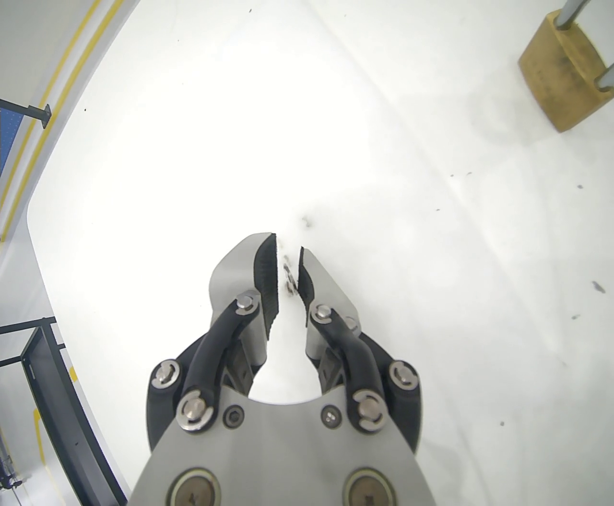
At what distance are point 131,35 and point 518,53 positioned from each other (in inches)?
13.57

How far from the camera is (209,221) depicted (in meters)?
0.188

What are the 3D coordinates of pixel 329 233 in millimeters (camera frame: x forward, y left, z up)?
(150, -25, 15)

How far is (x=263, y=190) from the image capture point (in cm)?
16.7

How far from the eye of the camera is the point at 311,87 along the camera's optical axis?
151mm

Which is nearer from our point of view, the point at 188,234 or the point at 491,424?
the point at 491,424

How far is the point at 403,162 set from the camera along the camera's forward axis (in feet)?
0.432

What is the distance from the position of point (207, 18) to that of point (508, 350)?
32.7 centimetres

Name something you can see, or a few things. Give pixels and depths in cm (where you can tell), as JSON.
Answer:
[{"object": "brass padlock", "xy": [561, 90]}, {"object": "small silver key", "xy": [290, 279], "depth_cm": 16.1}, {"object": "white table", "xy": [192, 143], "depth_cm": 19.3}]

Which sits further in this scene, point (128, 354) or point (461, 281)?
point (128, 354)

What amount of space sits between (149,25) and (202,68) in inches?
4.23

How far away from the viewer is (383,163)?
0.136 m

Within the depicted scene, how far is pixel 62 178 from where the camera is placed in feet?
0.940

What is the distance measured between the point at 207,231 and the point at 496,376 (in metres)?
0.213

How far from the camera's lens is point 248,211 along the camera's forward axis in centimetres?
17.2

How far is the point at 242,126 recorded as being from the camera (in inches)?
6.81

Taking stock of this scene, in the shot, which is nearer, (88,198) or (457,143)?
(457,143)

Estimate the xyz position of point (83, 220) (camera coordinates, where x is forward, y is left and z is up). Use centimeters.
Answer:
(26.6, 25.2, 4.3)
